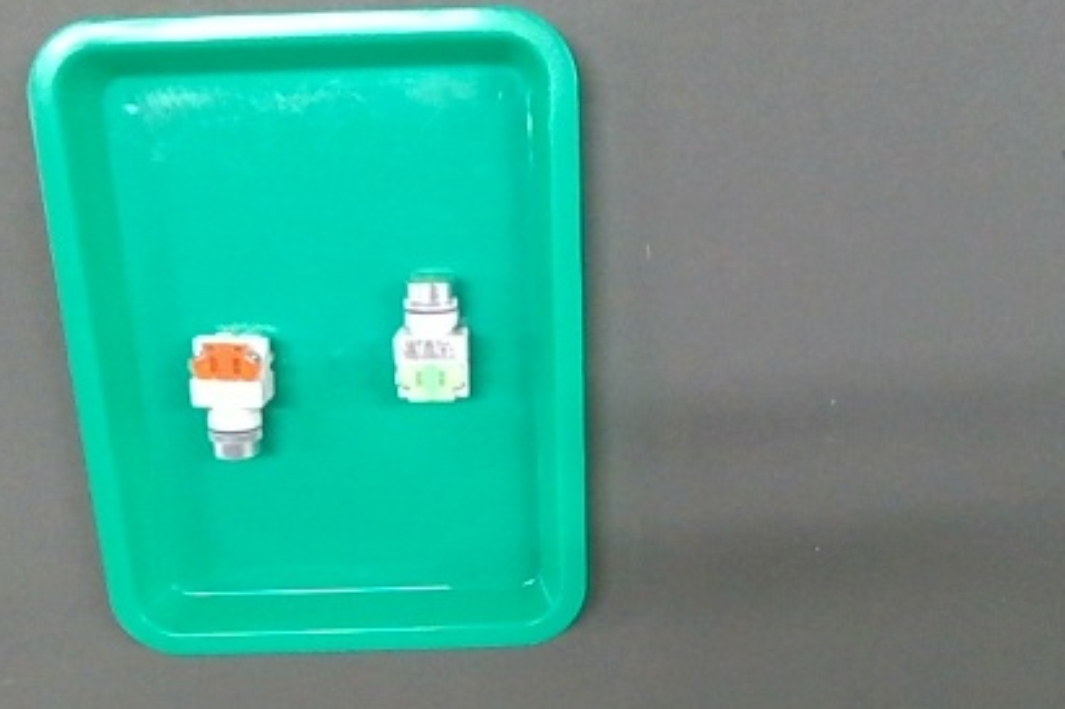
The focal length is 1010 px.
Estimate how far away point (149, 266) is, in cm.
52.9
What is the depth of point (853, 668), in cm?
60.0
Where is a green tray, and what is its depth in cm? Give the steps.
Location: (255, 175)
Endpoints: (301, 13), (320, 647)
Size in the image = √((320 - 301)² + (647 - 13)²) = 634 px
Physical size ≈ 33.0 cm
Distance from the camera = focal length × physical size / size in the image = 1010 × 33.0 / 634 = 52.6 cm
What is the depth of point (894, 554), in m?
0.579
